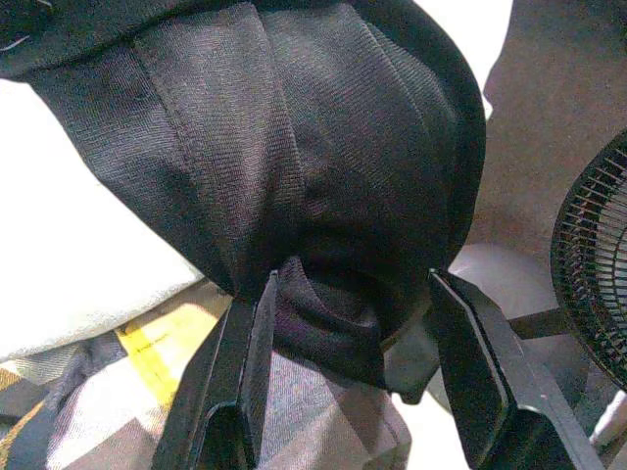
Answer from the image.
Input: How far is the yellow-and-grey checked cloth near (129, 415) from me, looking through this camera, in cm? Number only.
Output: 10
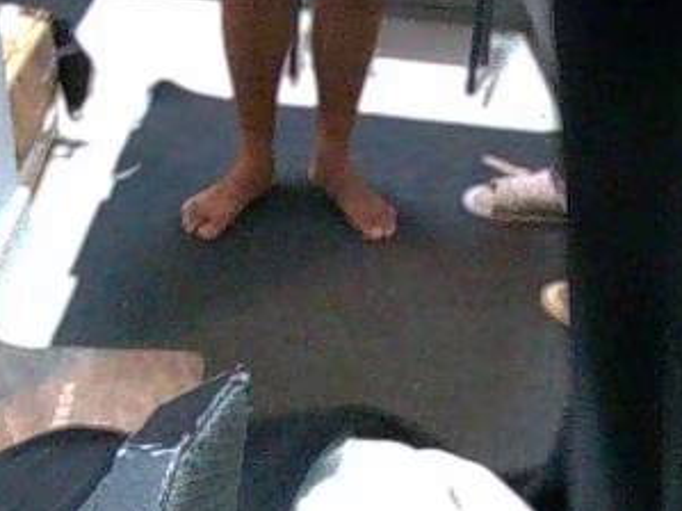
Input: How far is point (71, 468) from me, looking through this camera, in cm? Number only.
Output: 35
